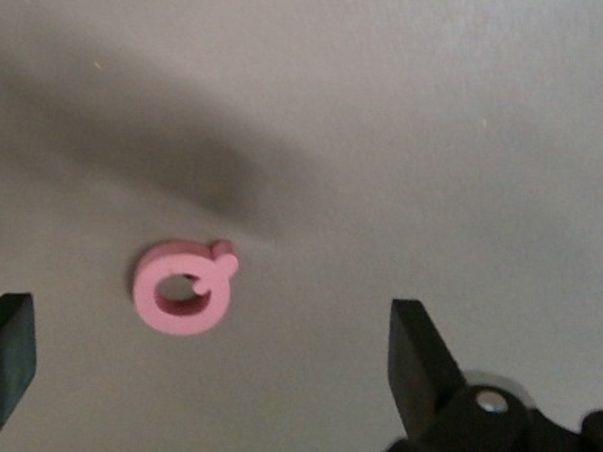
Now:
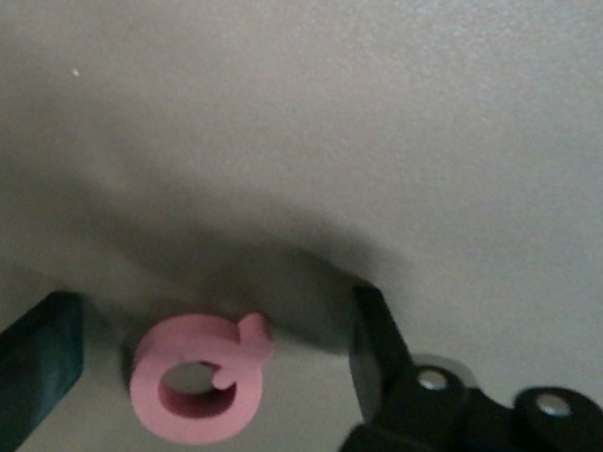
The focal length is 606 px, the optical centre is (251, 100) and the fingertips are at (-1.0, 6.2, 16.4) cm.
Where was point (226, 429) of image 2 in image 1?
[206, 322]
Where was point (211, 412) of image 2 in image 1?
[193, 311]
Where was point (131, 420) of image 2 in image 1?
[133, 315]
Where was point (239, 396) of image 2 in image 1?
[214, 299]
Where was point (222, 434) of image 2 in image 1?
[202, 326]
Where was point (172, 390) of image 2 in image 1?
[161, 296]
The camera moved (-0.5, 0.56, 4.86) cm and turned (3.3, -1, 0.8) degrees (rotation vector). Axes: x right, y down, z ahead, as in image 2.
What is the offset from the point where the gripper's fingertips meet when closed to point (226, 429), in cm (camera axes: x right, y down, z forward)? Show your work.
Same point in image 1: (206, 322)
Lens distortion: small
Without the rotation = (206, 322) rotated by (-3.3, 1, -0.8) degrees = (219, 363)
Shift in y = 363 - 429 = -66 px
Pixels from centre = 363 - 100 = 263 px
Depth = (focal length * move down - pixels from centre * move ahead) / shift = (606 * 0.56 - 263 * 4.86) / (-66) = (339.36 - 1278.18) / (-66) = -938.82 / (-66) = 14.2 cm
Right of the camera = (x - centre x) * depth / focal length = (226 - 251) * 14.2 / 606 = -0.6 cm
Down from the camera = (y - centre y) * depth / focal length = (429 - 100) * 14.2 / 606 = 7.7 cm
From the fingertips = (right, down, depth) - fingertips = (-0.6, 7.7, 14.2) - (-1.0, 6.2, 16.4) = (0.4, 1.5, -2.2) cm
Between the fingers? maybe
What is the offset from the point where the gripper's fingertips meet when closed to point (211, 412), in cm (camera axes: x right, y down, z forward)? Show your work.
Same point in image 1: (193, 311)
Lens distortion: small
Without the rotation = (193, 311) rotated by (-3.3, 1, -0.8) degrees = (206, 351)
Shift in y = 351 - 412 = -61 px
Pixels from centre = 351 - 100 = 251 px
Depth = (focal length * move down - pixels from centre * move ahead) / shift = (606 * 0.56 - 251 * 4.86) / (-61) = (339.36 - 1219.86) / (-61) = -880.5 / (-61) = 14.4 cm
Right of the camera = (x - centre x) * depth / focal length = (211 - 251) * 14.4 / 606 = -1.0 cm
Down from the camera = (y - centre y) * depth / focal length = (412 - 100) * 14.4 / 606 = 7.4 cm
From the fingertips = (right, down, depth) - fingertips = (-1.0, 7.4, 14.4) - (-1.0, 6.2, 16.4) = (0.0, 1.2, -2.0) cm
Between the fingers? maybe
